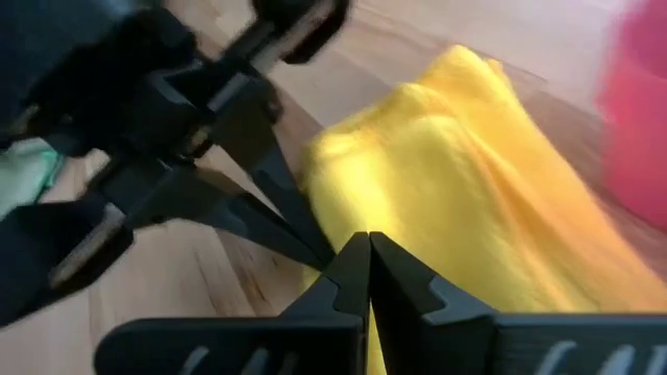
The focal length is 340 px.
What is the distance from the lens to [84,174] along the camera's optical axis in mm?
300

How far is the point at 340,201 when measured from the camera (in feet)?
0.49

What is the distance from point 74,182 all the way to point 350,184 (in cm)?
28.5

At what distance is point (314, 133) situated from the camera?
205mm

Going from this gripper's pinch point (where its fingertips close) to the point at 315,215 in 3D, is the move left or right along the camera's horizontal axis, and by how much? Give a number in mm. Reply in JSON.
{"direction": "left", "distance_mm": 22}

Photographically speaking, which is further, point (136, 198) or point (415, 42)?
point (415, 42)

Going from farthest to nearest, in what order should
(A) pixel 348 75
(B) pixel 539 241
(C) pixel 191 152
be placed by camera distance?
(A) pixel 348 75, (C) pixel 191 152, (B) pixel 539 241

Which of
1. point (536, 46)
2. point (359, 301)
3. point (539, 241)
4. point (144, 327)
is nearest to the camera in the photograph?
point (144, 327)

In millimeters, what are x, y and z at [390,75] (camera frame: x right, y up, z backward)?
(31, 68, -202)

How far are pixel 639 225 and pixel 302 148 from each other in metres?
0.16

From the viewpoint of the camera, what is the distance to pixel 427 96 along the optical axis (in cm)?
15.8

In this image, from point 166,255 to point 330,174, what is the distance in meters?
0.12

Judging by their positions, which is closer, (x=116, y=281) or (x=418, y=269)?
(x=418, y=269)

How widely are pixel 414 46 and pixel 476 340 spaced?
19.9 cm

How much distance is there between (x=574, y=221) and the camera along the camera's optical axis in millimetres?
119

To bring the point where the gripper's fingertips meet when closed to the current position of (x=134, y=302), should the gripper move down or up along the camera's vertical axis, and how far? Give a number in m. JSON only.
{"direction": "down", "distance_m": 0.049}

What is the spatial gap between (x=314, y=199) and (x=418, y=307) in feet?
0.34

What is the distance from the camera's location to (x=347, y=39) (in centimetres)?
23.8

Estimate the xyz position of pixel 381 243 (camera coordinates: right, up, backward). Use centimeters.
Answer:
(1.2, -1.5, -9.4)

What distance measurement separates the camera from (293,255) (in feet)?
0.52

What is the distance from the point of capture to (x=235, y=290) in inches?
6.83

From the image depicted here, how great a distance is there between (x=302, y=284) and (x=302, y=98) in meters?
0.13

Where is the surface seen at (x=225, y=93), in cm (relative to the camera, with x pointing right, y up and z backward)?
(-4.7, 3.9, -13.8)

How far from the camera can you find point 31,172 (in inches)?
12.39

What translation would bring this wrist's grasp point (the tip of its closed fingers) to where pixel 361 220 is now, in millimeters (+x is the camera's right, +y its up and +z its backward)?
(-1, 5, -34)

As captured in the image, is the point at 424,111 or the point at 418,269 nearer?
the point at 418,269

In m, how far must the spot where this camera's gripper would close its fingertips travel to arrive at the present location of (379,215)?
0.04
